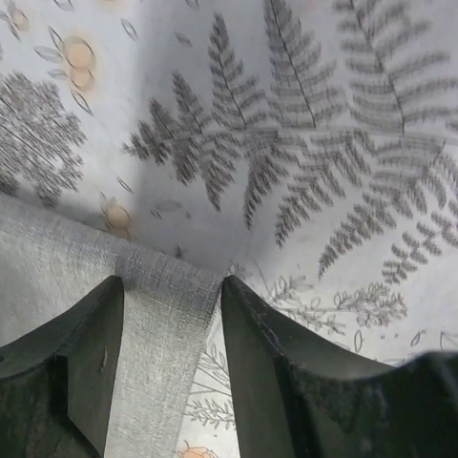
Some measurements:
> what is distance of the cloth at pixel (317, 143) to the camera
12.8 cm.
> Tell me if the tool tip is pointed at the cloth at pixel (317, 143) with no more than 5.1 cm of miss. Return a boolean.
False
